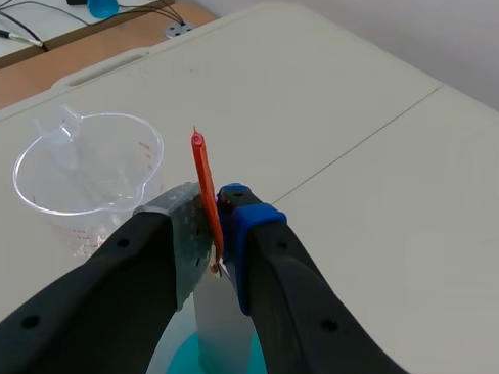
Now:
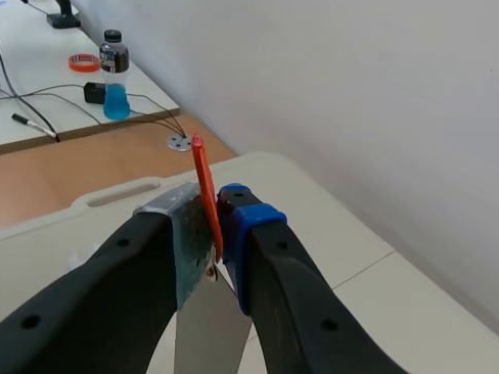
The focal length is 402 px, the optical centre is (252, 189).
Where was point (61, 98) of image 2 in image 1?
[41, 4]
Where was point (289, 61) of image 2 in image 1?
out of view
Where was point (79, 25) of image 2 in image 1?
out of view
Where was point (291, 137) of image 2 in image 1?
out of view
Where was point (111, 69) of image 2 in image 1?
out of view
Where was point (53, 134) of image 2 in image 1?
[39, 43]
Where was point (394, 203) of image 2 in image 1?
[434, 42]
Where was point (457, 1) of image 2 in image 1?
out of view
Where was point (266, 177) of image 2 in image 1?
[274, 27]
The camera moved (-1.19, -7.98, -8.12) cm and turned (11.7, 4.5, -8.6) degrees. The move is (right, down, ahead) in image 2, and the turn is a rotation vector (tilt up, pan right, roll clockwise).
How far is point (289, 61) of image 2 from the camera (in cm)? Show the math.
Same point in image 1: out of view, so can't triangulate
Depth ≈ 80.2 cm
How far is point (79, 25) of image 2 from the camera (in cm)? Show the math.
Same point in image 1: out of view, so can't triangulate
Depth ≈ 147.6 cm
